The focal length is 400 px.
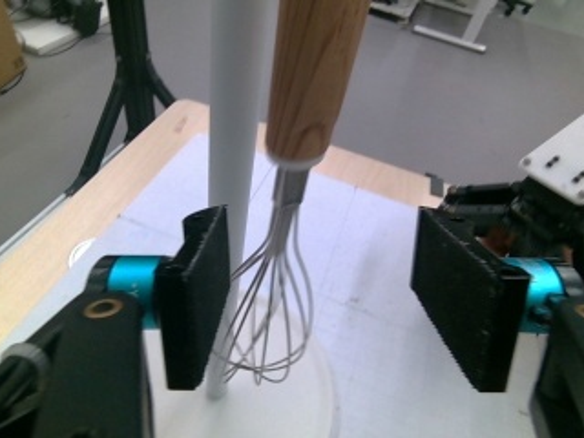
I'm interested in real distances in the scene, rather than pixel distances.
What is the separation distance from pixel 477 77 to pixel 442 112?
56.7 centimetres

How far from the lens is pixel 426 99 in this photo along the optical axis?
2.05m

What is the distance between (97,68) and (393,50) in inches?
65.44

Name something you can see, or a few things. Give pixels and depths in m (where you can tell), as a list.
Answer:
- whisk [312, 83]
- pole [236, 137]: 0.155 m

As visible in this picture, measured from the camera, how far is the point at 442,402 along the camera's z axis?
15.05 inches

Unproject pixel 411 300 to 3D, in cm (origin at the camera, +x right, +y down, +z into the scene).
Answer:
(13.7, 9.3, 45.7)

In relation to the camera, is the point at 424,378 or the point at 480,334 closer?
the point at 480,334

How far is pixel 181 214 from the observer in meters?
0.48

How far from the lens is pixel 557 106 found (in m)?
2.25

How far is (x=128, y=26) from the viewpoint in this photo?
109.7 centimetres

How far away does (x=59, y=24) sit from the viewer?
191.1 centimetres

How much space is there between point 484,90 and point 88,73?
205.8 cm

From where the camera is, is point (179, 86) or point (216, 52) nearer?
point (216, 52)

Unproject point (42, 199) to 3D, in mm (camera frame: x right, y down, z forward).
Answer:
(-791, -61, 1237)

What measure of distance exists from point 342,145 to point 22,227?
1.18 metres

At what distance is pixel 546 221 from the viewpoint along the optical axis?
0.33 metres

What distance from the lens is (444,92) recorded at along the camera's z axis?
213.9 centimetres

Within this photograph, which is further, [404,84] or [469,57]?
[469,57]
